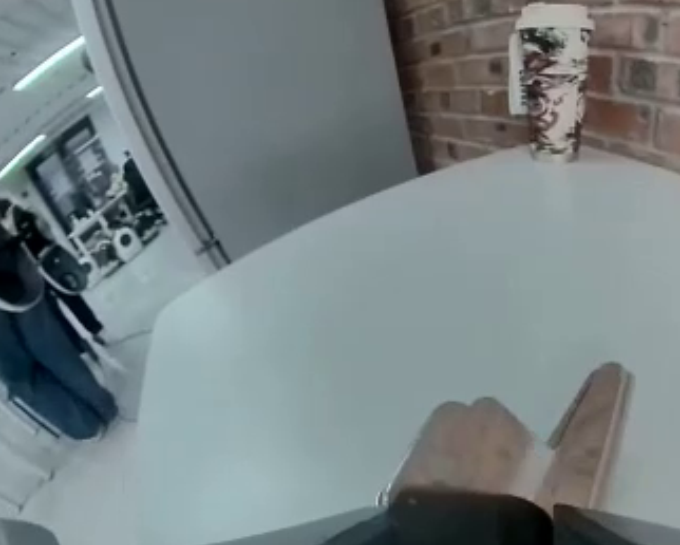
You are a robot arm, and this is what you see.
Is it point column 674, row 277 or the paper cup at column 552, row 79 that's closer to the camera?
Point column 674, row 277.
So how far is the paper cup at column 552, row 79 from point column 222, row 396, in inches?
About 16.9 in.
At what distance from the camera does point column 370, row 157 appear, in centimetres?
About 75.1 cm.
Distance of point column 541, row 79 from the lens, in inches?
About 11.9 in.
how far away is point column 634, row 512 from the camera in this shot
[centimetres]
About 6.0 cm.
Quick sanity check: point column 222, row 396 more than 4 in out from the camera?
Yep.
